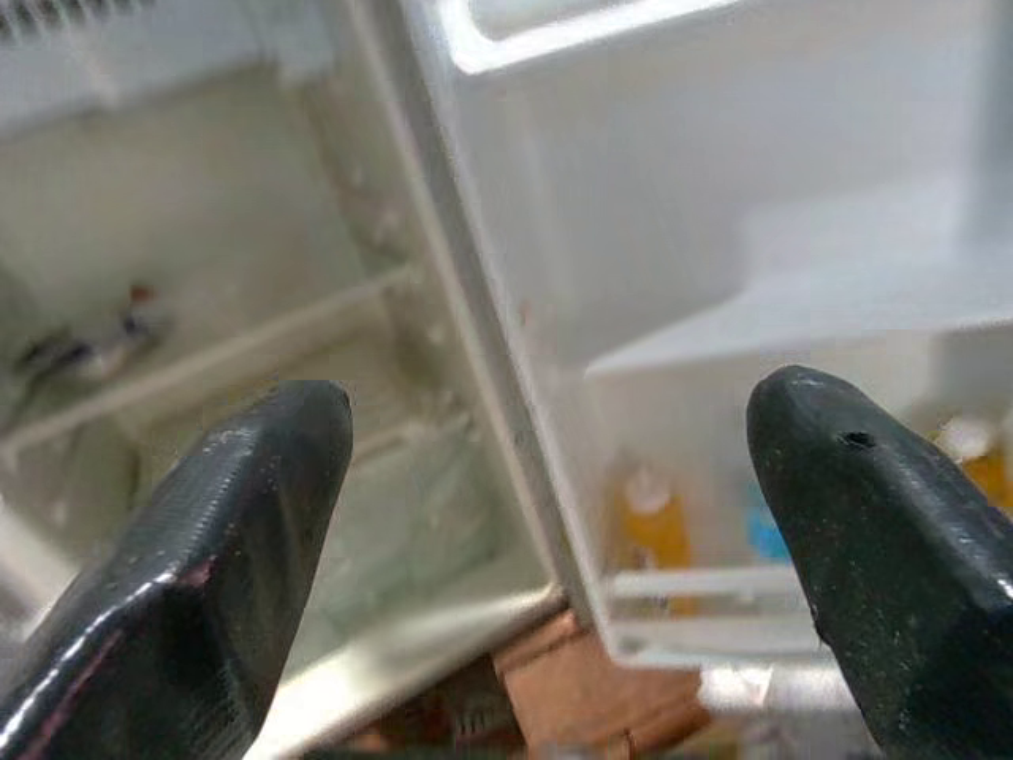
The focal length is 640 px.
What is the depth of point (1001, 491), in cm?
45.3
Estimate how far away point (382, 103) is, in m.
0.437
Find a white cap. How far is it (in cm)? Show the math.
Pixel: (644, 491)
Endpoints: (630, 478), (664, 508)
Apparent size = √((664 - 630)² + (508 - 478)²) = 45 px
Physical size ≈ 3.6 cm
Depth = focal length × physical size / apparent size = 640 × 3.6 / 45 = 51.2 cm
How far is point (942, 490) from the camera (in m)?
0.063
